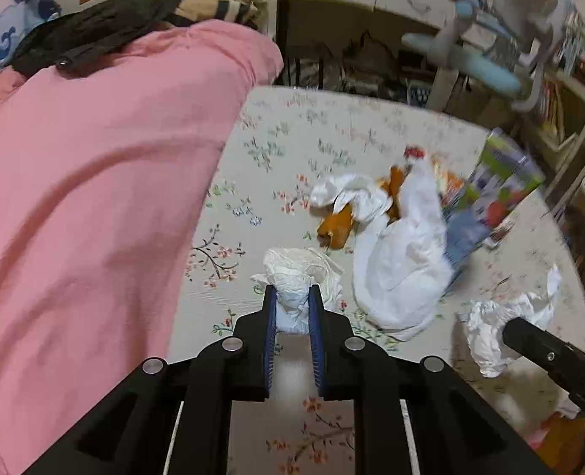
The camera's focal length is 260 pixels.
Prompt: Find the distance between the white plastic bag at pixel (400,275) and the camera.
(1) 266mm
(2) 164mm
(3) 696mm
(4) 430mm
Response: (2)

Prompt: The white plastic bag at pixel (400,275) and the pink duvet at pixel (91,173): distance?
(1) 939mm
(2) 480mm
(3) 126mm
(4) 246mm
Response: (4)

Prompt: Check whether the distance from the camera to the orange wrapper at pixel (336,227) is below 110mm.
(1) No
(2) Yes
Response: (1)

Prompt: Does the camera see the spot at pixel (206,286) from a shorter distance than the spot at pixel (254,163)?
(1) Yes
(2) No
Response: (1)

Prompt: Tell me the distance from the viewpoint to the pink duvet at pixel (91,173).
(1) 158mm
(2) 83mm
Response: (1)

